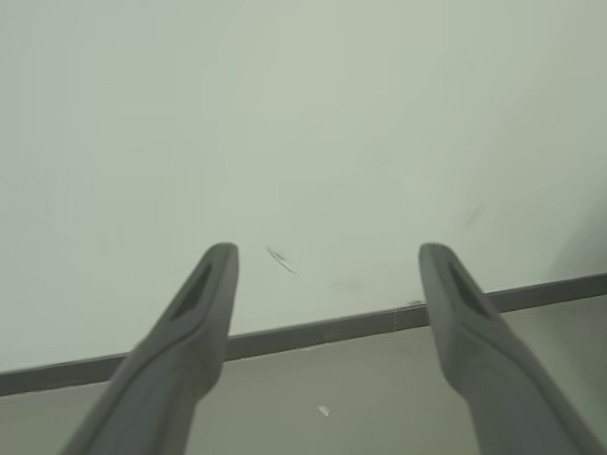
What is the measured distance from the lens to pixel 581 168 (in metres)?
0.534

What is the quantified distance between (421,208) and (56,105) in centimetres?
39.9

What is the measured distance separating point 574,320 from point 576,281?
61mm

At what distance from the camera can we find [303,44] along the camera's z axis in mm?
418

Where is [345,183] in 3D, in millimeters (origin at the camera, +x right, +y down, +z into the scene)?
(48, -50, 517)

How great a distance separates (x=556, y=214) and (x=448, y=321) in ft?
1.902

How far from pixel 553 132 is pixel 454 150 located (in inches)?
4.66

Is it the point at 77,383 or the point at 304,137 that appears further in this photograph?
the point at 77,383

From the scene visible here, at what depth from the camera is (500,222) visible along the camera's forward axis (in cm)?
57.7

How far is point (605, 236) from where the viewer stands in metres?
0.614

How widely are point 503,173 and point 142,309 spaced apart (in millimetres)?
483

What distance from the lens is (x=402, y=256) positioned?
0.594 meters

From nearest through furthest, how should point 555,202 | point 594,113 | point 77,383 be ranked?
point 594,113 → point 555,202 → point 77,383

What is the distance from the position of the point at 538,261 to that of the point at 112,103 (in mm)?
575

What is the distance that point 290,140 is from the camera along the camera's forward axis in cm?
47.7

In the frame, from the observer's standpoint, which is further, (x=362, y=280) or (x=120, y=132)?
(x=362, y=280)

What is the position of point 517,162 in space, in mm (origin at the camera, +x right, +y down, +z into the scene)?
(254, -77, 520)

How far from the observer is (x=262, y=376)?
2.079ft

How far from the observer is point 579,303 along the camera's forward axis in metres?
0.671

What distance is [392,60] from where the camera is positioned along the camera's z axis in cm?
43.4

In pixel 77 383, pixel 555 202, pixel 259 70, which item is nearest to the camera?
pixel 259 70

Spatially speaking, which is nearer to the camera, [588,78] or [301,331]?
[588,78]

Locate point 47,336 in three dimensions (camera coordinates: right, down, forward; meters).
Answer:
(-0.335, 0.143, 0.618)
